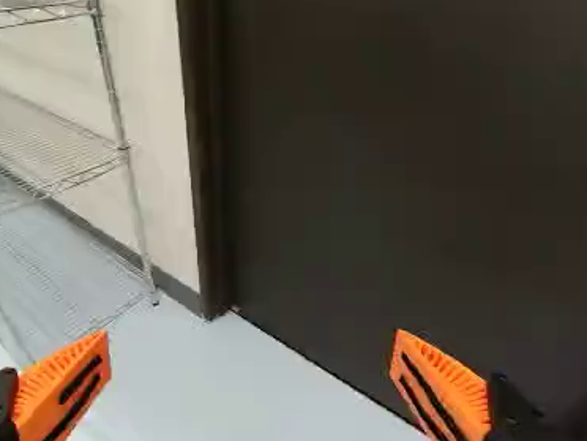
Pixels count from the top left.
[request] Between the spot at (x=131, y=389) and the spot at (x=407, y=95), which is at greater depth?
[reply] spot at (x=131, y=389)
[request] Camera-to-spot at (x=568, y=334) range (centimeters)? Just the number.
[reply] 68.4
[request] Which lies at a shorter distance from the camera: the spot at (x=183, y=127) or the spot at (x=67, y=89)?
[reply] spot at (x=183, y=127)
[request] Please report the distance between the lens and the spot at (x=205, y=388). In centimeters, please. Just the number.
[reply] 99.2
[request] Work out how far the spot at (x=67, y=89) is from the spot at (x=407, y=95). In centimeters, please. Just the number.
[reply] 93.6
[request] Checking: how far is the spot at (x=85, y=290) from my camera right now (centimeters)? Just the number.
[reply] 122.2
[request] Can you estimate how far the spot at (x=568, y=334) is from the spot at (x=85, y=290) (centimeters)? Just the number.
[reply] 131.1
